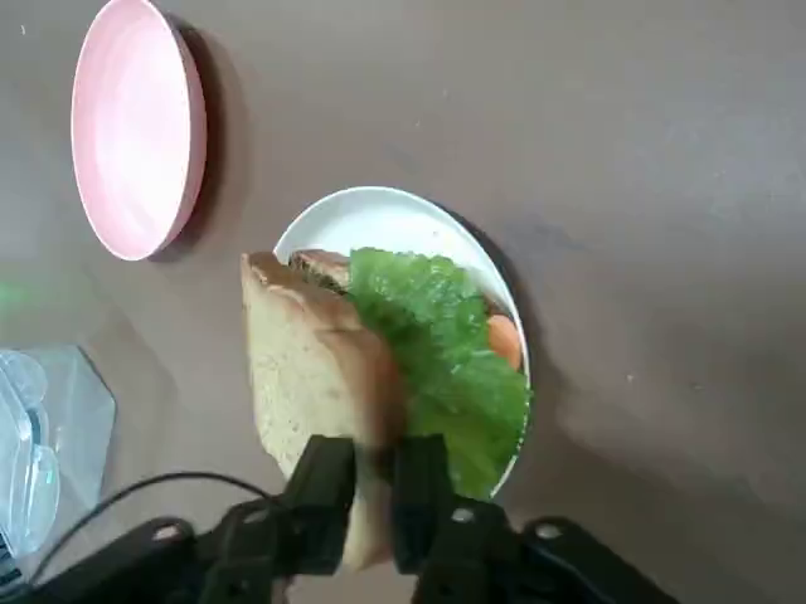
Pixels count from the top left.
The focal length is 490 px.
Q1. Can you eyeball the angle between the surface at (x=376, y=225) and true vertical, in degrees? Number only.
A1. 72

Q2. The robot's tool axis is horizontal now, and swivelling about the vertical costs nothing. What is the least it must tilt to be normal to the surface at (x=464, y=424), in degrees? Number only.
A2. 70

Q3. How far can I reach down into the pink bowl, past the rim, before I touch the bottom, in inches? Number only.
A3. 1

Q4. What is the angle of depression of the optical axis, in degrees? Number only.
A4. 52

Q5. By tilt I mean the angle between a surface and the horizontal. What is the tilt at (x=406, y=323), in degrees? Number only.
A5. 30

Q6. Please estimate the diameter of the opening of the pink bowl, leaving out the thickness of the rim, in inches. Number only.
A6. 8

